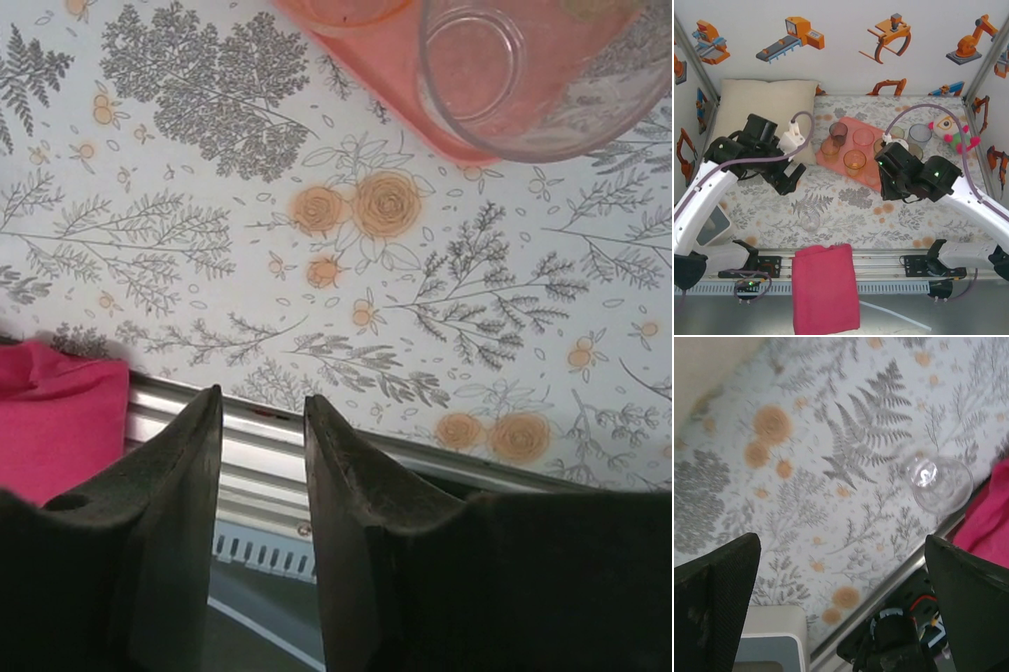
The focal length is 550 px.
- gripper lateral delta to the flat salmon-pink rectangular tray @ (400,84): 73 mm right
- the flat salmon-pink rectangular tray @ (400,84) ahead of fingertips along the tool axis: 218 mm
